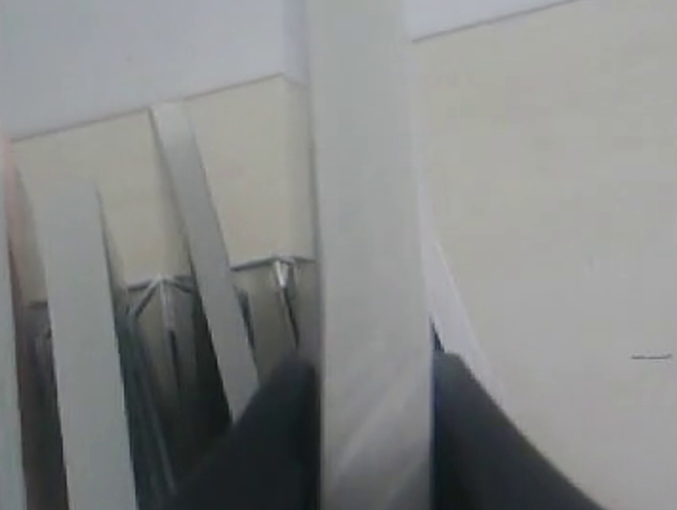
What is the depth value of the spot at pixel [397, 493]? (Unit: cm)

9.5 cm.

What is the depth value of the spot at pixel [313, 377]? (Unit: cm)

10.8 cm.

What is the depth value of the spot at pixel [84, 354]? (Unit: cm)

27.5 cm.

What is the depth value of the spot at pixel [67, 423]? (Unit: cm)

26.5 cm.

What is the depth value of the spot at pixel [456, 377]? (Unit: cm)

11.0 cm.

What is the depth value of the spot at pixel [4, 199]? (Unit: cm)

29.9 cm.

